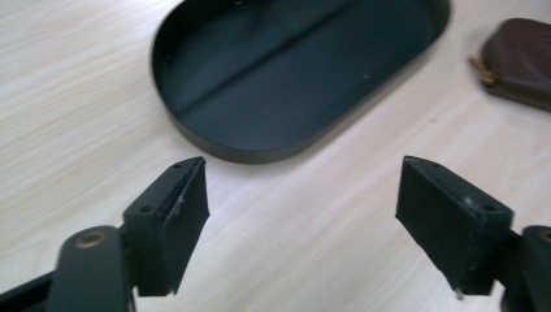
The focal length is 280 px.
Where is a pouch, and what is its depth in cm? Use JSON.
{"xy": [520, 61], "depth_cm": 25.5}
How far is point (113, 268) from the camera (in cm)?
5.6
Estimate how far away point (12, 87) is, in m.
0.210
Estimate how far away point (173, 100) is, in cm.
22.4
